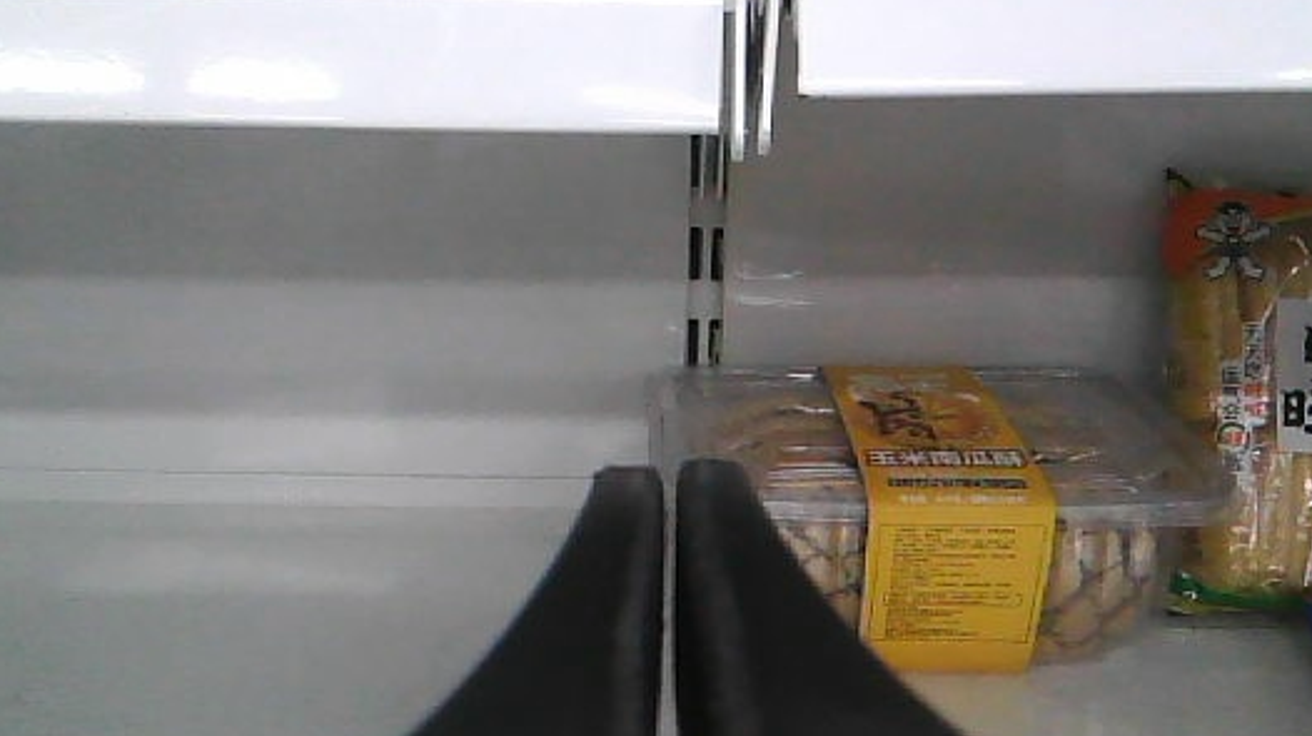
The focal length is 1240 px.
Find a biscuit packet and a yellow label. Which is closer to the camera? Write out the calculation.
Biscuit packet: pixel (1293, 288), depth ≈ 56.5 cm
Yellow label: pixel (959, 497), depth ≈ 47.9 cm
Comparison: 47.9 < 56.5
Answer: yellow label
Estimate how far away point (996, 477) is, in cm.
49.0
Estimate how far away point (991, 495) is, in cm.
48.0
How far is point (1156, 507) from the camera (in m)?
0.486
